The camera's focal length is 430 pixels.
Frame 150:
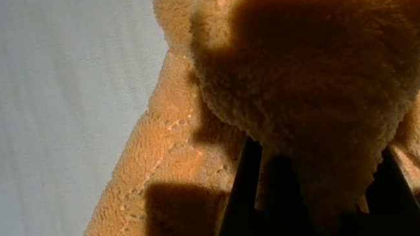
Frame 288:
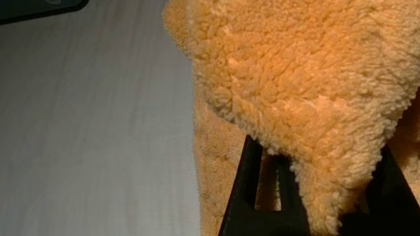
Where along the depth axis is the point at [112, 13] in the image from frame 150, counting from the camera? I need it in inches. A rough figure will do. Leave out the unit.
7
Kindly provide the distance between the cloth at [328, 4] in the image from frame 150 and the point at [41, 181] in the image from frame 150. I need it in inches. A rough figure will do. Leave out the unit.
6
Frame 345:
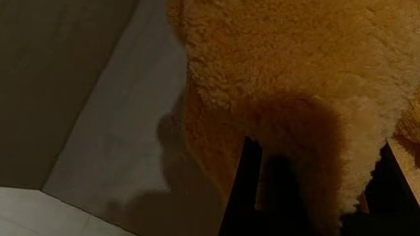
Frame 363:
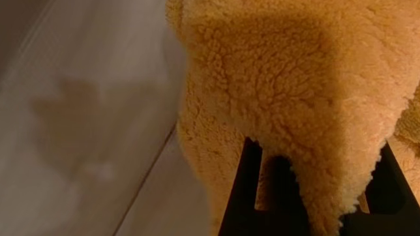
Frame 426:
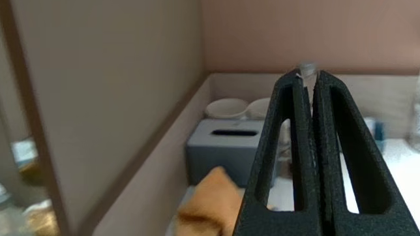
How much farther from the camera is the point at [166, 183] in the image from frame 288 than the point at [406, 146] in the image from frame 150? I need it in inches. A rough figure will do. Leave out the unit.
6
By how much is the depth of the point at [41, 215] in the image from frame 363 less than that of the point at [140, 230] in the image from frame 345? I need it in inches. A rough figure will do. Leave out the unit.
7
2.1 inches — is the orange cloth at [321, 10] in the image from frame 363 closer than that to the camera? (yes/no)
no
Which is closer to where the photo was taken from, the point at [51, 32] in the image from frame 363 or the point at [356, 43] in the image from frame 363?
point at [356, 43] in the image from frame 363
